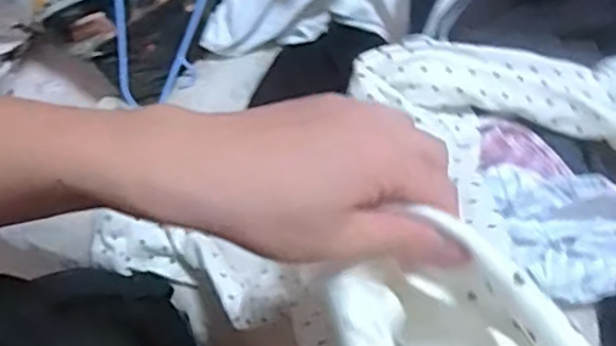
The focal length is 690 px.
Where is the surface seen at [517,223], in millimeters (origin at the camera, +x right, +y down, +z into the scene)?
(210, 49, 710)

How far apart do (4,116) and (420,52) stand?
17.43 inches

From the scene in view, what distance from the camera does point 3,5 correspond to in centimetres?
73.0

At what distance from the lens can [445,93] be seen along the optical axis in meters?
0.662

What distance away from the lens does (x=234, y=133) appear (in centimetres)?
29.7

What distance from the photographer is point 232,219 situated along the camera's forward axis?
0.976 ft

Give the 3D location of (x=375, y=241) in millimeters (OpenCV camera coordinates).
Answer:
(29, 30, 312)

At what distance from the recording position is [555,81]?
0.666 meters

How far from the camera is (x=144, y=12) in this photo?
2.470 ft

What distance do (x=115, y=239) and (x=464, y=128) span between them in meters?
0.365

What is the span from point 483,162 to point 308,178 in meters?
0.450

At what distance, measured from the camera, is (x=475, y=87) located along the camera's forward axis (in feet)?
2.170

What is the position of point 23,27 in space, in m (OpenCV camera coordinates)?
(-0.320, -0.164, 0.757)

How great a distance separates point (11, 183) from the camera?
296 millimetres

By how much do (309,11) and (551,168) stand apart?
0.343m

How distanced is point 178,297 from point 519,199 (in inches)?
14.15

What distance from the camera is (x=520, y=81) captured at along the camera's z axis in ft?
2.176
